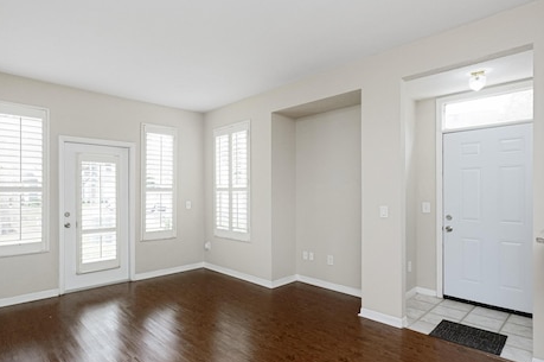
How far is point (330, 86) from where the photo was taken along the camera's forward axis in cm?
404

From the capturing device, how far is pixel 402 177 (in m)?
3.45

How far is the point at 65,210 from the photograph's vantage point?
415 cm

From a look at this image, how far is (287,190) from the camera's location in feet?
16.4

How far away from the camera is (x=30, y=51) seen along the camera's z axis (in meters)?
3.16

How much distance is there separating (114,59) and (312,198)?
316 cm

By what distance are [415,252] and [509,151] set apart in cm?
160

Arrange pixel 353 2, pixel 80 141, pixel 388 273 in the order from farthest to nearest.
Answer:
pixel 80 141 > pixel 388 273 > pixel 353 2

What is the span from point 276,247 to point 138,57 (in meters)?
3.03

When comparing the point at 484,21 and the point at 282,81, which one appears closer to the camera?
the point at 484,21

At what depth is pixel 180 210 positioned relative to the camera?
5458 millimetres

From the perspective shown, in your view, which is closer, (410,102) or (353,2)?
(353,2)

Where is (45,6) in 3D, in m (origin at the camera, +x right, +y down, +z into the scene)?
(-1.75, -1.34, 2.43)

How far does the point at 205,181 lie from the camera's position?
581 centimetres

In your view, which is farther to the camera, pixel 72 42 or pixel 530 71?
pixel 530 71

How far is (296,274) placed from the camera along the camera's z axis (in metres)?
5.08

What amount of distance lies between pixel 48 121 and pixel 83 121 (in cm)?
45

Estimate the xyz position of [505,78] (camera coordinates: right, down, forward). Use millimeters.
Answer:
(2456, -1075, 3815)

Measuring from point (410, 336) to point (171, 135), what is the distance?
4.33 metres

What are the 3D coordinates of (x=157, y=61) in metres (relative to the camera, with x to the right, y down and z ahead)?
(-1.27, -1.30, 3.54)

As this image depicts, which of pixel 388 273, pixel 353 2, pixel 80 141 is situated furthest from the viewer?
pixel 80 141

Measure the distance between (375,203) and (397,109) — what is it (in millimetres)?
978

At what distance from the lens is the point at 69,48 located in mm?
3134
